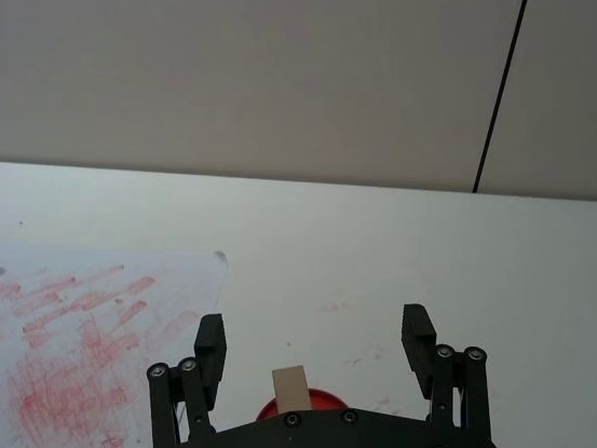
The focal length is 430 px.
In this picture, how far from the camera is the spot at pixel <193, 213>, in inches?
16.8 inches
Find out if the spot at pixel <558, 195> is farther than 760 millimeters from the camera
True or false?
False
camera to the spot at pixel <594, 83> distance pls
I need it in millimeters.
394 millimeters
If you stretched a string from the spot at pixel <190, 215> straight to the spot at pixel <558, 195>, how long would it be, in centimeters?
40.6 centimeters
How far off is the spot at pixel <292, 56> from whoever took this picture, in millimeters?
407 millimeters
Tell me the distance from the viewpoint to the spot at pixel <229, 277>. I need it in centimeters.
35.7 centimeters
